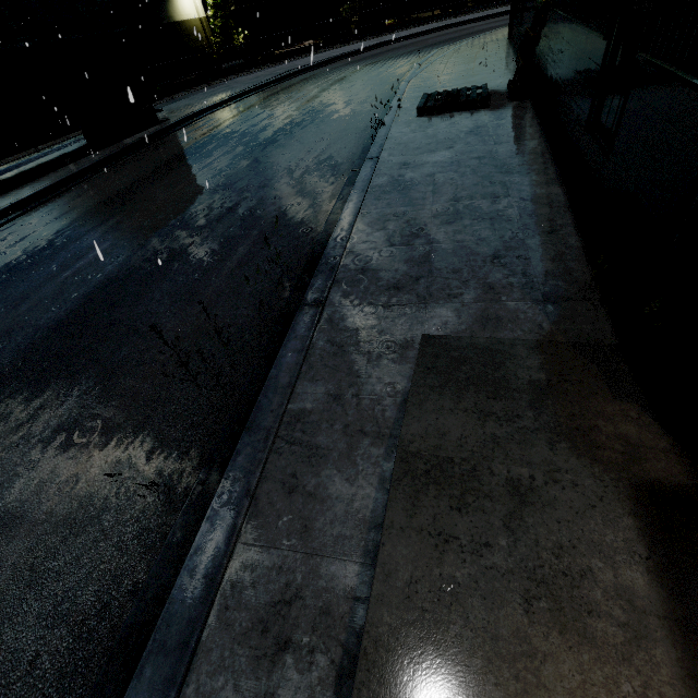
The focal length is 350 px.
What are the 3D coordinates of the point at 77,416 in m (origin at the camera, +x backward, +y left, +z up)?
(-4.15, 3.22, -0.80)

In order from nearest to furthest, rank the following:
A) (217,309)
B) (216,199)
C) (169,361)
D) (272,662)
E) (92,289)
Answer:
(272,662) < (169,361) < (217,309) < (92,289) < (216,199)

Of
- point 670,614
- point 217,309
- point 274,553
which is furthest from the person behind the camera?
point 217,309

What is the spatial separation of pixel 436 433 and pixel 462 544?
78 cm

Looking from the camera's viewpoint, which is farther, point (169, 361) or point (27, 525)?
point (169, 361)

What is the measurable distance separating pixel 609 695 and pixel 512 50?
69.7 ft

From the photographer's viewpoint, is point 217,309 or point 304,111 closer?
point 217,309

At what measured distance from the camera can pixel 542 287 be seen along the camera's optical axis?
3.97 metres

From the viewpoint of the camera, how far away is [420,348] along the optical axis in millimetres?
3559

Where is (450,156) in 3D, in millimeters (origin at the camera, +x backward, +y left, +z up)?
(-7445, -2175, 4107)

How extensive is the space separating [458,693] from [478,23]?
4201 cm

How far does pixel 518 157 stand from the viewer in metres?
6.77

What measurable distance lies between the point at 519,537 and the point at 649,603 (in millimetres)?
618

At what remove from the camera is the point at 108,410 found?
4.12m

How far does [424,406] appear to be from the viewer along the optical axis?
2.91 m

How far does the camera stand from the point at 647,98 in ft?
11.3

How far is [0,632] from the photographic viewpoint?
8.65 ft

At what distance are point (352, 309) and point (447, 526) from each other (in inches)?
106

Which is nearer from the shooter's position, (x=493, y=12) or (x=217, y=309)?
(x=217, y=309)

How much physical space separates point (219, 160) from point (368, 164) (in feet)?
20.7

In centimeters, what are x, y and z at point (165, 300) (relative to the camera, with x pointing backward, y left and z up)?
(-572, 301, 80)

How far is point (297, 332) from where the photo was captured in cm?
411

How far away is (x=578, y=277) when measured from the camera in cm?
398
